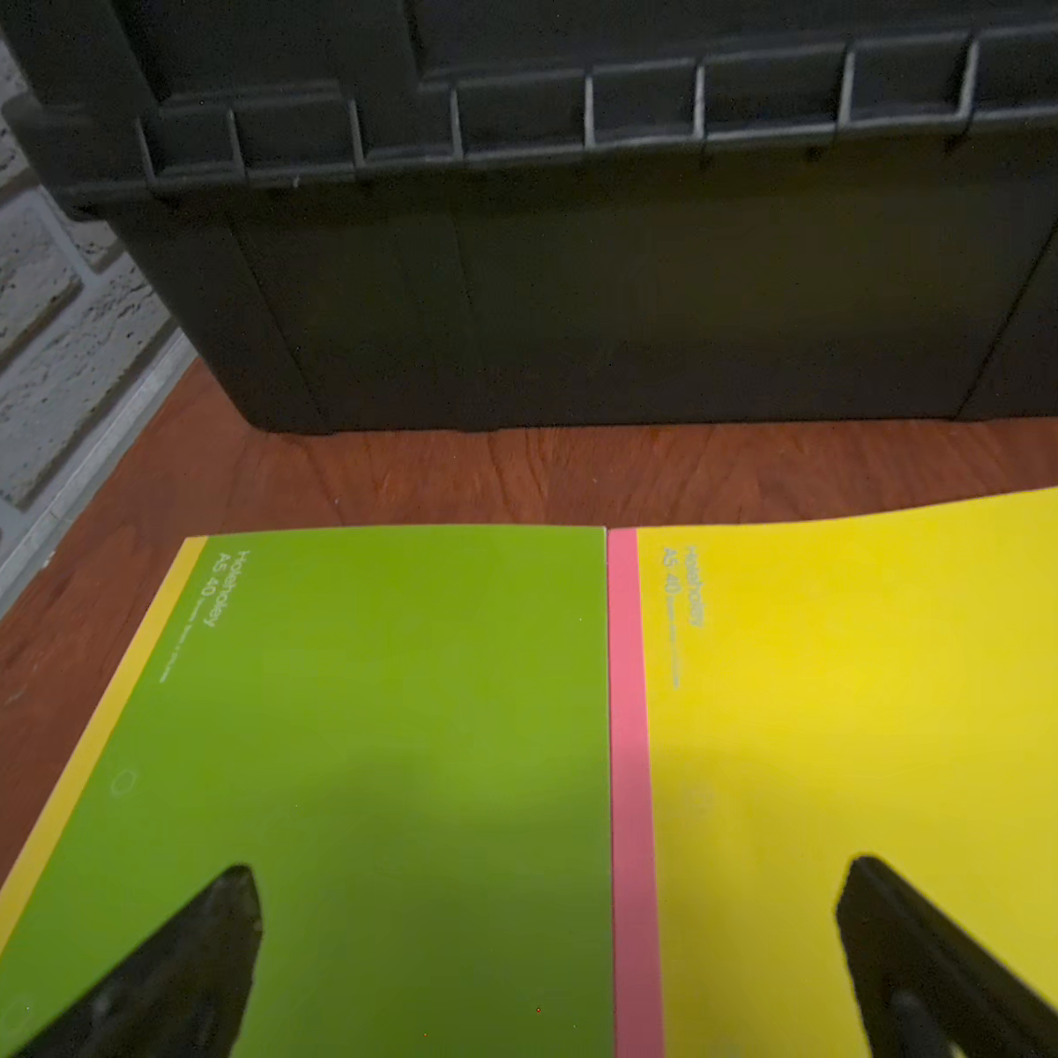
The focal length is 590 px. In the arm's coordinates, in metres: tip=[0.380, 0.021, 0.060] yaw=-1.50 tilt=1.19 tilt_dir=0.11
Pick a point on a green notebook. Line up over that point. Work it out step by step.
Green notebook: pixel (368, 732)
Where the gripper would land: (584, 931)
Gap right in the picture ≈ -0.058 m
Gap up in the picture ≈ 0.045 m
Picture right, in the arm's axes = (cos(yaw), sin(yaw)) = (cos(-1.50), sin(-1.50)) = (0.071, -0.997)
Picture up, in the arm's axes = (-sin(yaw), cos(yaw)) = (0.997, 0.071)
Move = gap right × picture right + gap up × picture up = -0.058 × (0.071, -0.997) + 0.045 × (0.997, 0.071) = (0.041, 0.061) m
Target = tip + move = (0.380, 0.021) + (0.041, 0.061) = (0.421, 0.082) m
Length of the move = √(0.041² + 0.061²) = 0.073 m
Lined up to begin with (within 0.02 m)? 0.073 ≥ 0.02, so no
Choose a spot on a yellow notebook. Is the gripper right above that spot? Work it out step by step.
Yellow notebook: pixel (961, 715)
Where the gripper would land: (584, 931)
Gap right in the picture ≈ 0.095 m
Gap up in the picture ≈ 0.041 m
Picture right, in the arm's axes = (cos(yaw), sin(yaw)) = (cos(-1.50), sin(-1.50)) = (0.071, -0.997)
Picture up, in the arm's axes = (-sin(yaw), cos(yaw)) = (0.997, 0.071)
Move = gap right × picture right + gap up × picture up = 0.095 × (0.071, -0.997) + 0.041 × (0.997, 0.071) = (0.048, -0.092) m
Target = tip + move = (0.380, 0.021) + (0.048, -0.092) = (0.428, -0.071) m
Length of the move = √(0.048² + (-0.092)²) = 0.104 m
Lined up (within 0.02 m)? 0.104 ≥ 0.02, so no
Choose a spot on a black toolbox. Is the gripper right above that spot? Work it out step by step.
Black toolbox: pixel (689, 228)
Where the gripper would land: (584, 931)
Gap right in the picture ≈ 0.038 m
Gap up in the picture ≈ 0.142 m
Picture right, in the arm's axes = (cos(yaw), sin(yaw)) = (cos(-1.50), sin(-1.50)) = (0.071, -0.997)
Picture up, in the arm's axes = (-sin(yaw), cos(yaw)) = (0.997, 0.071)
Move = gap right × picture right + gap up × picture up = 0.038 × (0.071, -0.997) + 0.142 × (0.997, 0.071) = (0.144, -0.028) m
Target = tip + move = (0.380, 0.021) + (0.144, -0.028) = (0.524, -0.007) m
Length of the move = √(0.144² + (-0.028)²) = 0.147 m
Lined up (within 0.02 m)? 0.147 ≥ 0.02, so no
